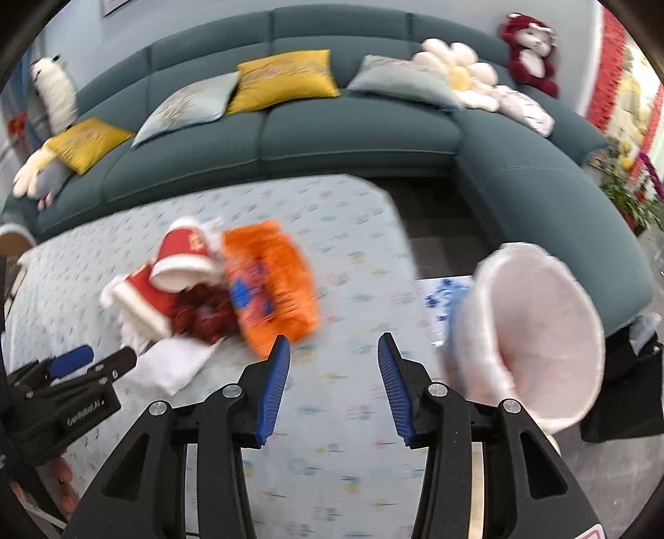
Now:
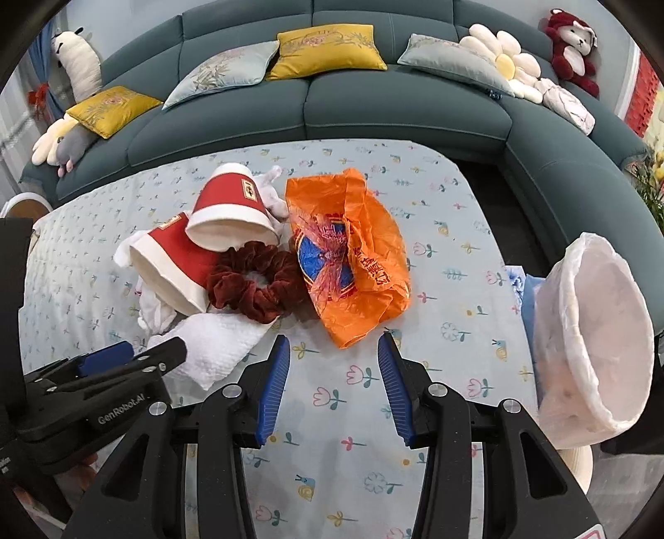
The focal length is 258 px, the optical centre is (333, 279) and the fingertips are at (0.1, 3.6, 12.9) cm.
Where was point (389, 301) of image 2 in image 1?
[294, 325]
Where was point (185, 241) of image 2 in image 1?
[151, 285]
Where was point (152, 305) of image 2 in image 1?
[131, 334]
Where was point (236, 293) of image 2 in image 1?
[190, 323]
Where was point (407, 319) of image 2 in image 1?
[318, 337]
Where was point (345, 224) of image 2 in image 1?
[267, 265]
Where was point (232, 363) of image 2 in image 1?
[189, 376]
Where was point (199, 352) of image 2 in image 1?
[165, 367]
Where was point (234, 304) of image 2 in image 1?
[190, 331]
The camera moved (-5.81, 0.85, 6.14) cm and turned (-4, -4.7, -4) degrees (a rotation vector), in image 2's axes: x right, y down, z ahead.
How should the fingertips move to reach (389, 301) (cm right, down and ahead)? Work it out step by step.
In image 1: (294, 325)
Lens distortion: small
Without the rotation = (294, 325) rotated by (4, 4.7, 4) degrees = (313, 304)
Shift in x = 313 - 389 = -76 px
Pixels from centre = 313 - 333 = -20 px
Depth = (focal length * move right - pixels from centre * move ahead) / shift = (258 * (-5.81) - (-20) * 6.14) / (-76) = (-1498.98 - (-122.8)) / (-76) = -1376.18 / (-76) = 18.1 cm
Right of the camera = (x - centre x) * depth / focal length = (389 - 333) * 18.1 / 258 = 3.9 cm
Down from the camera = (y - centre y) * depth / focal length = (301 - 279) * 18.1 / 258 = 1.5 cm
Offset = (right, down, depth) - fingertips = (3.9, 1.5, 18.1) - (0.1, 3.6, 12.9) = (3.8, -2.1, 5.2) cm
Between the fingers? no
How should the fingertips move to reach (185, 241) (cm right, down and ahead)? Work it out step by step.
In image 1: (151, 285)
Lens distortion: too large to triangulate
Estimated depth ~ 20.1 cm
Right of the camera ~ -13.2 cm
Down from the camera ~ -3.4 cm
Offset = (right, down, depth) - fingertips = (-13.2, -3.4, 20.1) - (0.1, 3.6, 12.9) = (-13.3, -7.0, 7.2) cm
Between the fingers? no
